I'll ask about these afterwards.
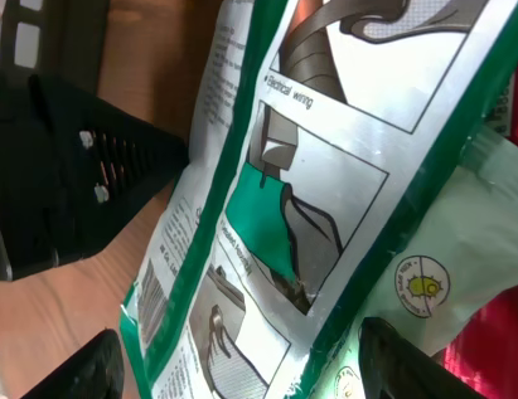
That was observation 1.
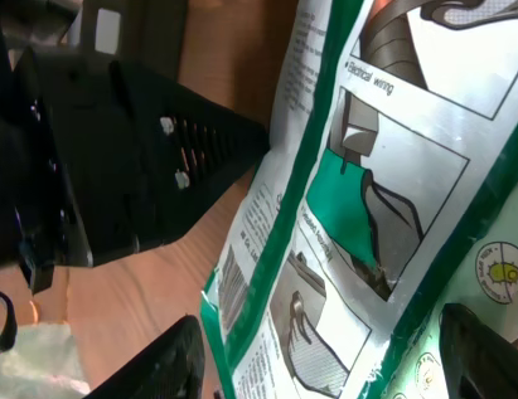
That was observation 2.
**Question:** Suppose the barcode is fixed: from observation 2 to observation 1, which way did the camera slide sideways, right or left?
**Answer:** Right.

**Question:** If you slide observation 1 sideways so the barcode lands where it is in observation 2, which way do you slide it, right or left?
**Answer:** Right.

